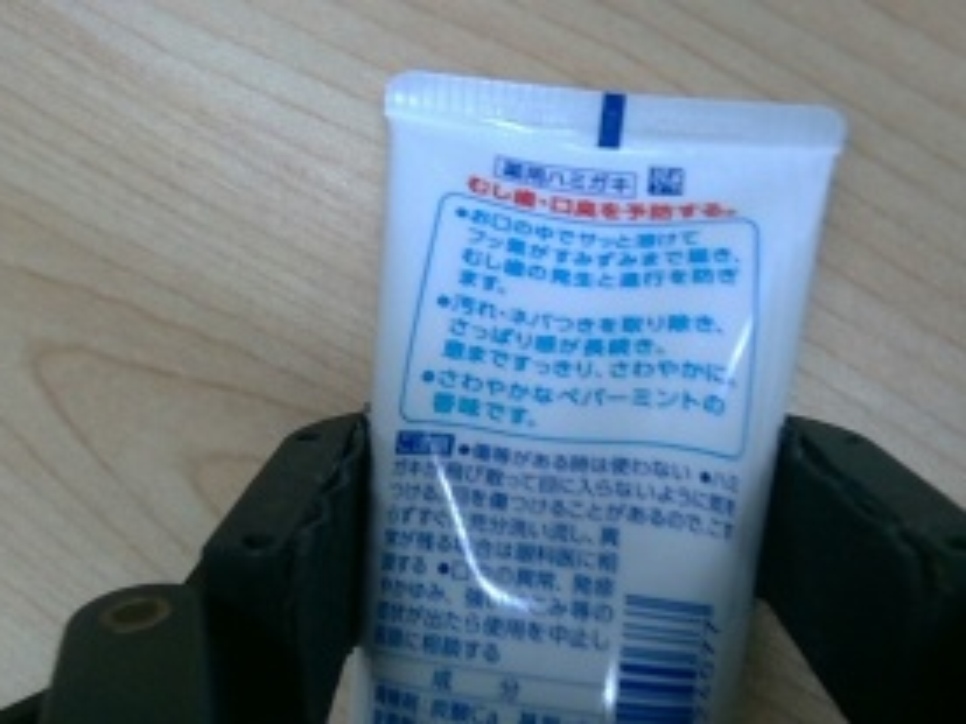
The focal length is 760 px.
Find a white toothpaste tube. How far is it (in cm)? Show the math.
Position in the image: (603, 222)
Edge pixels: (377, 455), (772, 476)
Span in the image = sqrt((772 - 377)^2 + (476 - 455)^2) = 396 px
Actual span: about 4.3 cm
Depth = focal length * actual span / span in the image = 760 * 4.3 / 396 = 8.3 cm
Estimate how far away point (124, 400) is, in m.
0.109
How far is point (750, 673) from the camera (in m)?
0.107
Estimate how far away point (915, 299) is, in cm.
10.7
